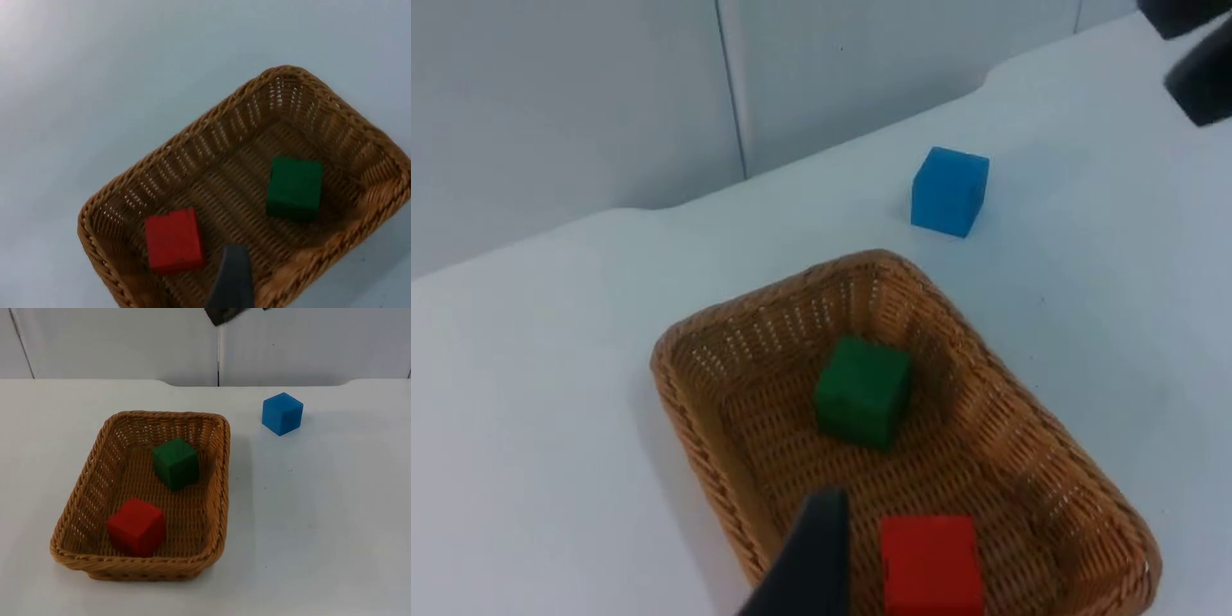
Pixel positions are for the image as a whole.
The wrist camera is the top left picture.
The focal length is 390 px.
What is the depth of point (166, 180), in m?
0.42
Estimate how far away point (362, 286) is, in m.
0.39
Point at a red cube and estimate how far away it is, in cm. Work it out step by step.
Pixel: (173, 239)
Endpoints: (167, 213), (179, 272)
Span in the image = sqrt((179 - 167)^2 + (272 - 213)^2) = 60 px
Physical span: about 5.9 cm
Depth = focal length * physical span / span in the image = 390 * 5.9 / 60 = 38.4 cm
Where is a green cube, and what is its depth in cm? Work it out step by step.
Pixel: (294, 188)
Endpoints: (290, 218), (298, 159)
Span in the image = sqrt((298 - 290)^2 + (218 - 159)^2) = 60 px
Physical span: about 6.1 cm
Depth = focal length * physical span / span in the image = 390 * 6.1 / 60 = 39.6 cm
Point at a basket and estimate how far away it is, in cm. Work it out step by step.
Pixel: (192, 141)
Endpoints: (187, 126), (304, 288)
Span in the image = sqrt((304 - 187)^2 + (288 - 126)^2) = 200 px
Physical span: about 19.4 cm
Depth = focal length * physical span / span in the image = 390 * 19.4 / 200 = 37.8 cm
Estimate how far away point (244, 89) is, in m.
0.42
